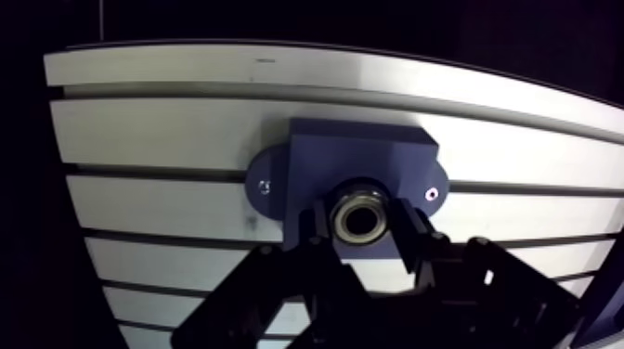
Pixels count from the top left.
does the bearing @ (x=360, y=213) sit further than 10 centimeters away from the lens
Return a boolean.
True
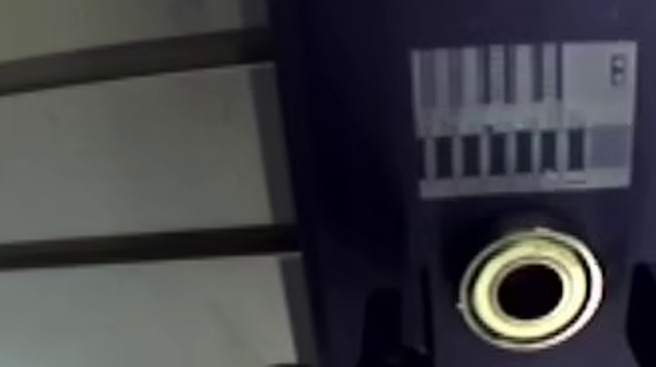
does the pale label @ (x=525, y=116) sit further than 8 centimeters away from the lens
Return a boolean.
True
